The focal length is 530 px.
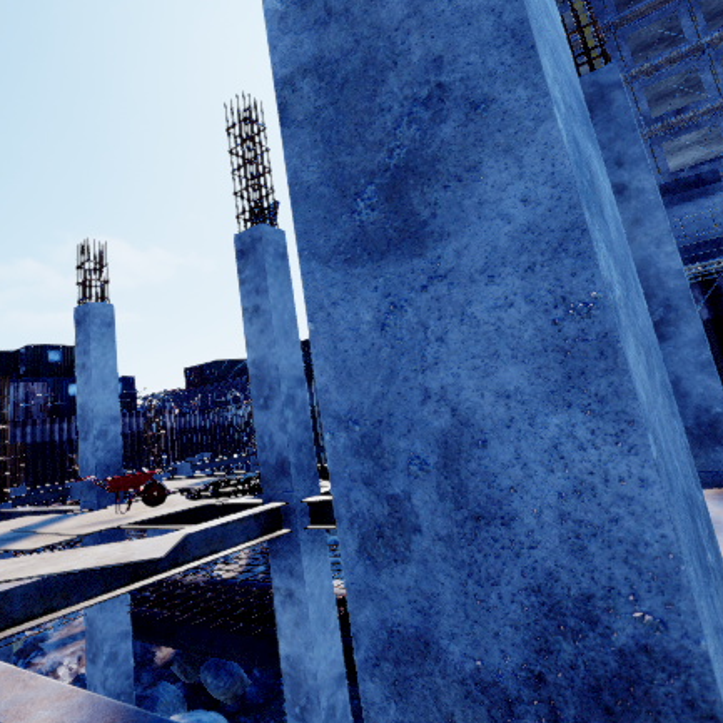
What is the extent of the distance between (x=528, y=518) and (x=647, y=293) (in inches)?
201

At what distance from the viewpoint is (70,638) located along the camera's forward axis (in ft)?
53.9

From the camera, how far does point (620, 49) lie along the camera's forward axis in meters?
35.5

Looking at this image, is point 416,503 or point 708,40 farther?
point 708,40

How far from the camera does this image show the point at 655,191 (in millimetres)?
5303

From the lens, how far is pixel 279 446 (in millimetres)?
7796

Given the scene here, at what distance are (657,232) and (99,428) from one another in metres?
9.94

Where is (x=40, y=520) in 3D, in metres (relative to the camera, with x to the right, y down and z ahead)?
(-5.71, 2.78, 9.34)

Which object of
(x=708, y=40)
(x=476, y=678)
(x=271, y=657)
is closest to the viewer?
(x=476, y=678)

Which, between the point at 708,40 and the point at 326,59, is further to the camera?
the point at 708,40

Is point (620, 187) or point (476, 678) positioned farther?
point (620, 187)

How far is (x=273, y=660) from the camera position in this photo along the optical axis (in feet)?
34.4

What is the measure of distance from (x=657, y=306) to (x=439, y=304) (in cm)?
502

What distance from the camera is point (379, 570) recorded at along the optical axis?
113cm

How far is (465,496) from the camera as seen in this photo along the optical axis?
1037 mm

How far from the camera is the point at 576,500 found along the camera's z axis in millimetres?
940

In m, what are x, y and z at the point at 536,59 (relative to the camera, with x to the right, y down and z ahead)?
(0.32, -0.55, 0.95)

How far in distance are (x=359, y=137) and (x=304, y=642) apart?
766 cm

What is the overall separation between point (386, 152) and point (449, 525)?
753 mm

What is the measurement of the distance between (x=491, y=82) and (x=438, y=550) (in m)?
0.89

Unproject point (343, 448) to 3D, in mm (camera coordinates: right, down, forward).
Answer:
(-45, 177, 1178)

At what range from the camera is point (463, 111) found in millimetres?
1024

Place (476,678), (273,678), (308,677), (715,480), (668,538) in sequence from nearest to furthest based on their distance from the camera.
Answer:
1. (668,538)
2. (476,678)
3. (715,480)
4. (308,677)
5. (273,678)
